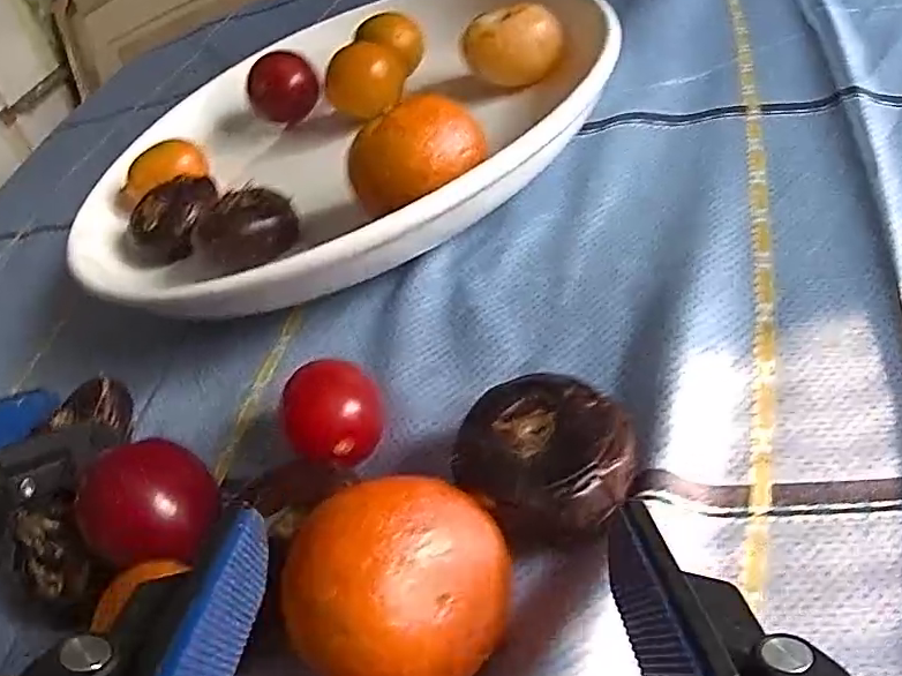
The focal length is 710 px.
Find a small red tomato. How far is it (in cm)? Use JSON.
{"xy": [329, 400], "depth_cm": 17.8}
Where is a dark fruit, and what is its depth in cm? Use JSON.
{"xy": [547, 452], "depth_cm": 14.7}
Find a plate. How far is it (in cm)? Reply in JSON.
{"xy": [341, 249], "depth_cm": 19.5}
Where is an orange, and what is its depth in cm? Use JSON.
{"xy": [399, 566], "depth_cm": 12.1}
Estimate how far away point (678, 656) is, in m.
0.080
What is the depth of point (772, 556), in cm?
13.0
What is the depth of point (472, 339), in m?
0.208
